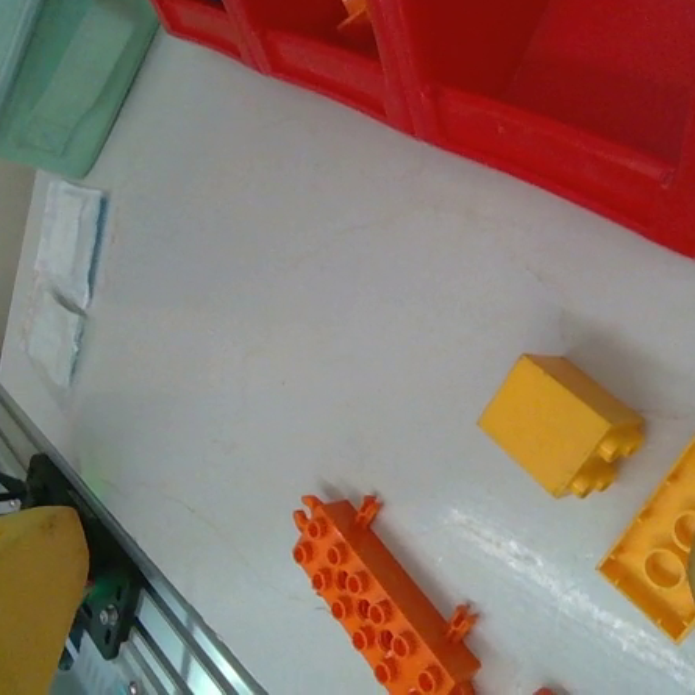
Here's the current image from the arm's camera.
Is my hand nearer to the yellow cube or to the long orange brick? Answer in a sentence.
Out of the yellow cube and the long orange brick, the TCP is closer to the yellow cube.
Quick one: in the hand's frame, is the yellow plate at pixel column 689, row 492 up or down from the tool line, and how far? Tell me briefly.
It's 63 millimeters down.
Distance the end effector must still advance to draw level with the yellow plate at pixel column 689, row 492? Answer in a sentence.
Along where the gripper points, the separation between its tips and the yellow plate is 80 millimeters.
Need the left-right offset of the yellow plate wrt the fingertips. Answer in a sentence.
The side-to-side move that centers the gripper on the yellow plate is 96 millimeters to the right.
